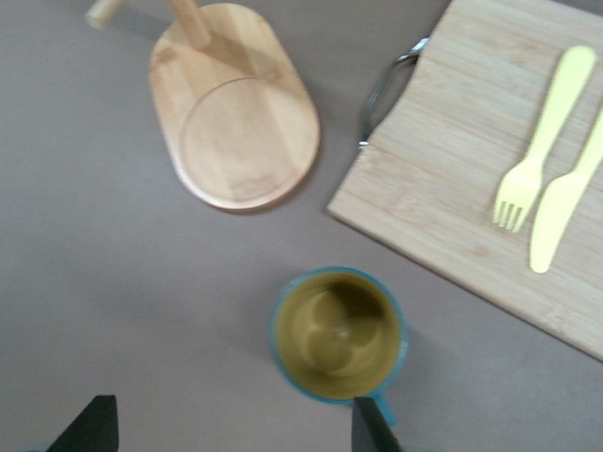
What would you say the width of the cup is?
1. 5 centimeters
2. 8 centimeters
2. 8 centimeters
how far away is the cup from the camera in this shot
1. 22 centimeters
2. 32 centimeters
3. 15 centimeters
2. 32 centimeters
